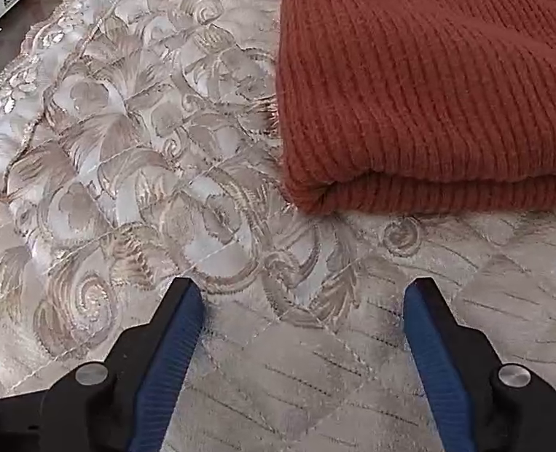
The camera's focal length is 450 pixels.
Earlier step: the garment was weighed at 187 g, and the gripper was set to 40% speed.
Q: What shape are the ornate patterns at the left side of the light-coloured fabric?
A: They are curling, leafy scrolls and swirls.
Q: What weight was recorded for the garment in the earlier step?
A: 187 g
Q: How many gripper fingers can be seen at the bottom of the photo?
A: Two gripper fingers can be seen.
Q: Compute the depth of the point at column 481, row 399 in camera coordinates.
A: 7.3 centimetres.
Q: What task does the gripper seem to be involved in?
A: Folding or handling clothing
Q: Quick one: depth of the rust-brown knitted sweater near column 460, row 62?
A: 12.3 centimetres.
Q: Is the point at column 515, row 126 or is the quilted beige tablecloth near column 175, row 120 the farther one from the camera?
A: The quilted beige tablecloth near column 175, row 120.
